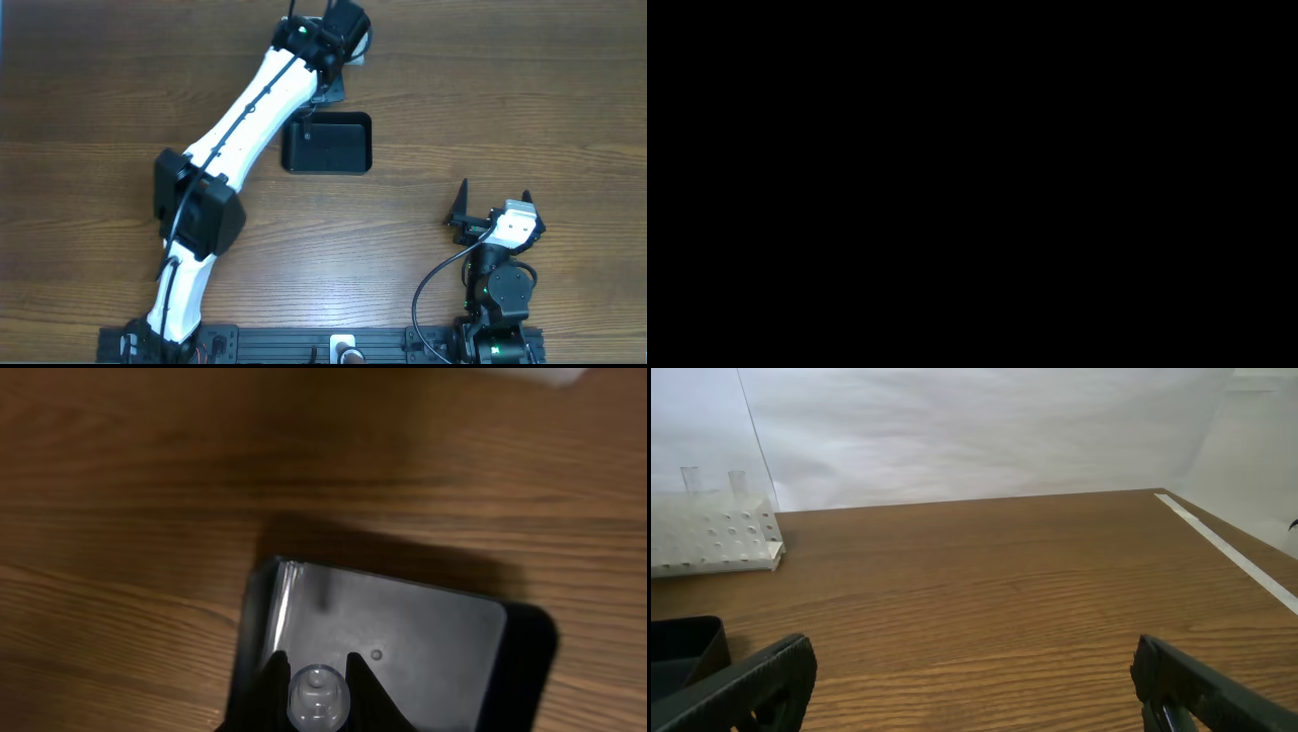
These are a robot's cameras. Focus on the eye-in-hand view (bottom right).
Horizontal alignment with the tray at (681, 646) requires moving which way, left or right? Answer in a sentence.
To grasp the tray at (681, 646), the jaws have to slide left.
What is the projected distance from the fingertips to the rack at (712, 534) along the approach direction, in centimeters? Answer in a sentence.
Only counting the approach direction, the rack at (712, 534) is forward of the fingertip plane by 26 cm.
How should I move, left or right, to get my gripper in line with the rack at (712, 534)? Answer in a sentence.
Aligning the TCP with the rack at (712, 534) requires a shift to the left.
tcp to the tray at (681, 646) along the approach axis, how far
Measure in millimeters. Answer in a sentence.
Projected onto the approach axis, the distance from the fingertips to the tray at (681, 646) comes to 116 mm.
